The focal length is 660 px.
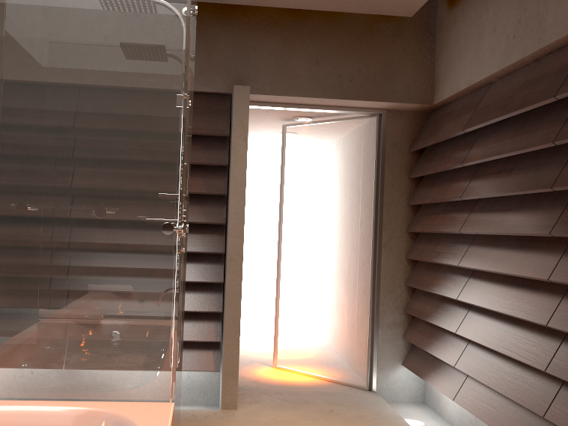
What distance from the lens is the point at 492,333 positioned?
335 centimetres

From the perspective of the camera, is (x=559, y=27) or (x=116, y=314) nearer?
(x=116, y=314)

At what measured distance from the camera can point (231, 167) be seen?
4.09 m

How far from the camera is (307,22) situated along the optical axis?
14.5 ft

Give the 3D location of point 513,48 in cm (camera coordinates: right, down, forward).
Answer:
(115, -82, 336)

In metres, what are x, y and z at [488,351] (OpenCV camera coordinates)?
(1.07, 0.72, 3.49)

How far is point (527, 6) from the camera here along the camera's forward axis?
3.23m

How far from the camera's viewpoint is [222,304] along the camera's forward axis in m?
4.42

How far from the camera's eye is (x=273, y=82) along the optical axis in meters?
4.39

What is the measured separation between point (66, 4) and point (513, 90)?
217cm

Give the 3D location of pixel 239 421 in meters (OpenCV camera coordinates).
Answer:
(-0.26, 1.21, 3.83)

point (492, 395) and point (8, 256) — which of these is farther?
point (492, 395)

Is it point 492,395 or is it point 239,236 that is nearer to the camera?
point 492,395

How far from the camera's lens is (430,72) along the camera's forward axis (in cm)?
452

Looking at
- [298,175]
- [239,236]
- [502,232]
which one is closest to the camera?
[502,232]

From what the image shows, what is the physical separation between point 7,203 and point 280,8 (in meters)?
2.67

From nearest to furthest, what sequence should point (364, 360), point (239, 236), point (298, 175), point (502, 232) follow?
point (502, 232), point (239, 236), point (364, 360), point (298, 175)

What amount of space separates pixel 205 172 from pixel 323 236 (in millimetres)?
1187

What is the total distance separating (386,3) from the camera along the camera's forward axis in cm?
401

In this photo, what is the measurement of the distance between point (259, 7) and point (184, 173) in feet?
7.66

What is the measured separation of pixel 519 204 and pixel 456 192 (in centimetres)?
67

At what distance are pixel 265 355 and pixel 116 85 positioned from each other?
3.92 m

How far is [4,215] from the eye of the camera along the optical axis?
2273 mm
